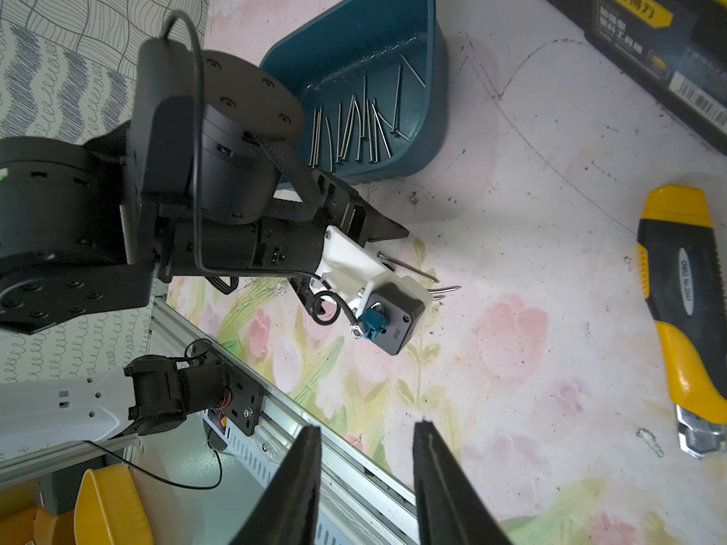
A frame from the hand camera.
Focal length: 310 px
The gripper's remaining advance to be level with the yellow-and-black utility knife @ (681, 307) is 9.5 centimetres.
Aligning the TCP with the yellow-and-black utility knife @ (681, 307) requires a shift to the right.
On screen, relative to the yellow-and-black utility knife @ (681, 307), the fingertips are lower.
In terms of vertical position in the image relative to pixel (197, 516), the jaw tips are further up.
